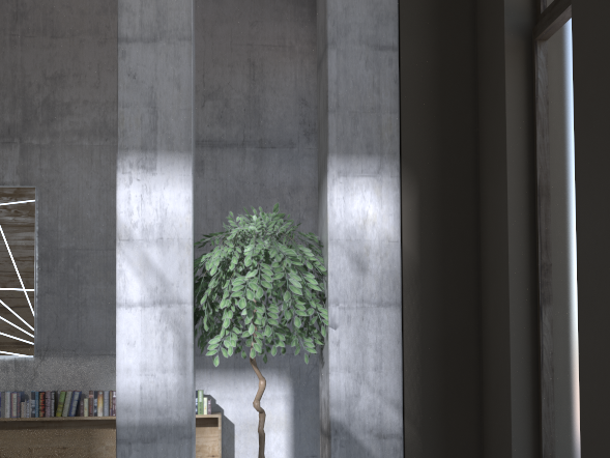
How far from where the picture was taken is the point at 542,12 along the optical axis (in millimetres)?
4673

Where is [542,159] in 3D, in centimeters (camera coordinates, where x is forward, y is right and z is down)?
(460, 119, -35)

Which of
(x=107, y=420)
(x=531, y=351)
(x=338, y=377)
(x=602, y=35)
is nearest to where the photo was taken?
(x=602, y=35)

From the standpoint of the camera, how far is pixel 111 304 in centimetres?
820

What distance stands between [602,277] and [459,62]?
210 cm

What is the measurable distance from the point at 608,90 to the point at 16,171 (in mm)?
6099

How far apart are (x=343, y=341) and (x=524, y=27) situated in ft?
6.22

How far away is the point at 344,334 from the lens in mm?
4954

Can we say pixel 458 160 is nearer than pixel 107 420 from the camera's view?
Yes

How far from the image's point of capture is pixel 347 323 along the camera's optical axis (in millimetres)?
4963

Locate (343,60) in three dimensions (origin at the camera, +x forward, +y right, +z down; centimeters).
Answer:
(515, 21, -93)

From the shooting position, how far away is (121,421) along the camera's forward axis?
15.7ft

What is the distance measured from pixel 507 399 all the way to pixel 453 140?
1.51 m

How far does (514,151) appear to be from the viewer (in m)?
4.65

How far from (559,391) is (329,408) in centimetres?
124

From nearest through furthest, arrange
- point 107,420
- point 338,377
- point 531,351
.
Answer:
point 531,351, point 338,377, point 107,420

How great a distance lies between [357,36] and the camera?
5180 mm

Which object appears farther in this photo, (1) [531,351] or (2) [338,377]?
(2) [338,377]

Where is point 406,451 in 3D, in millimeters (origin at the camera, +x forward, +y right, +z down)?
(4898, 557, 1220)

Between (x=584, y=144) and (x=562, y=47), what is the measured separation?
975 millimetres

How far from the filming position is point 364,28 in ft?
17.0

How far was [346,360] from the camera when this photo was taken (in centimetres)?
494

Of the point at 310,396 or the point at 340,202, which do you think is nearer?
the point at 340,202
